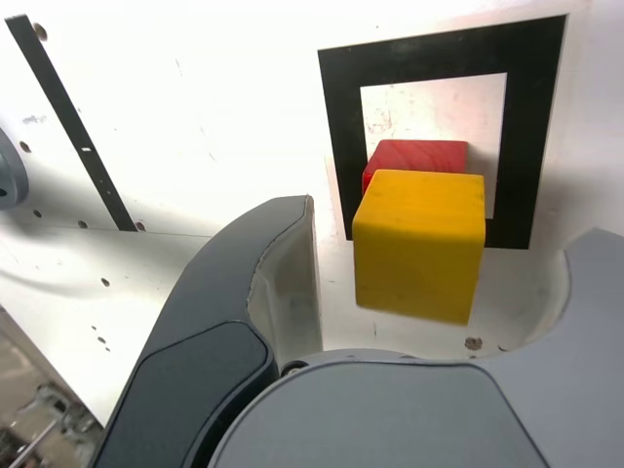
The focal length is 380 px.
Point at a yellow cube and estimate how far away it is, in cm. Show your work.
Location: (397, 231)
Opposite edges: (353, 236), (482, 250)
Size in pixels = √((482 - 353)² + (250 - 236)²) = 130 px
Actual size ≈ 3.9 cm
Depth = focal length × actual size / size in pixels = 380 × 3.9 / 130 = 11.4 cm
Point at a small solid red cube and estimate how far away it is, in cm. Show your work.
Location: (408, 155)
Opposite edges: (365, 168), (467, 147)
Size in pixels = √((467 - 365)² + (168 - 147)²) = 104 px
Actual size ≈ 4.8 cm
Depth = focal length × actual size / size in pixels = 380 × 4.8 / 104 = 17.5 cm
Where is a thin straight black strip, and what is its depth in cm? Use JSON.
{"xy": [20, 26], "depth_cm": 22.3}
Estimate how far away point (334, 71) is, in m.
0.177
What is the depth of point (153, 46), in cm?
20.1
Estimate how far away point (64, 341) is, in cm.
47.6
